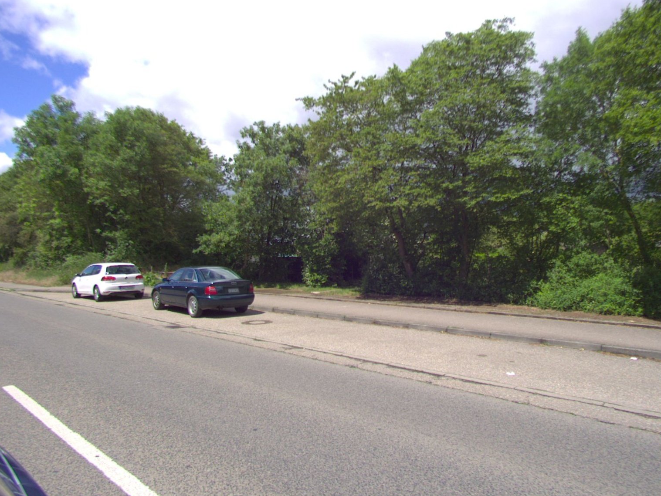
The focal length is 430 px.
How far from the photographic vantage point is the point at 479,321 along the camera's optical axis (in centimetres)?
999

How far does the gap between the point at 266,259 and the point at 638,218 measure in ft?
73.0

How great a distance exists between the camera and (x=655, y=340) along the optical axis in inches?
293

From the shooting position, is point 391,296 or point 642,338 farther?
point 391,296

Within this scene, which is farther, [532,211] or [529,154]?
[532,211]

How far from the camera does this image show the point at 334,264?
93.3 feet

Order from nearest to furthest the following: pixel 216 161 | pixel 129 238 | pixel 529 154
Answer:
pixel 529 154 → pixel 129 238 → pixel 216 161

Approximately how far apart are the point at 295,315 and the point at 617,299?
442 inches

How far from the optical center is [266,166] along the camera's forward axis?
2587cm

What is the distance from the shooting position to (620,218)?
51.3 ft

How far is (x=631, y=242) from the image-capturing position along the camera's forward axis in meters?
15.9

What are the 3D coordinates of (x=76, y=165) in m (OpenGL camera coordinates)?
(-16.16, 5.11, -28.61)

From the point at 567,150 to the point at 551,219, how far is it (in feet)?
8.74

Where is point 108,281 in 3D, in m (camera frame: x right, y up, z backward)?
(-8.59, -1.26, -17.30)

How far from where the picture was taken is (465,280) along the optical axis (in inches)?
760

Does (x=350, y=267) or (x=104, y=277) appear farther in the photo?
(x=350, y=267)

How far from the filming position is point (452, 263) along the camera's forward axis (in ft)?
65.7

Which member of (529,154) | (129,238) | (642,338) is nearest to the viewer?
(642,338)

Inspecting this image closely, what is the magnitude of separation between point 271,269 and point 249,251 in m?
2.39

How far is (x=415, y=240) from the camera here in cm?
2121

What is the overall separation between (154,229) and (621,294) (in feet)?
87.3

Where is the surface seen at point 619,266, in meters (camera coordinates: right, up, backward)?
(10.51, -0.65, -15.26)

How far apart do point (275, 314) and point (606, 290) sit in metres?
11.6
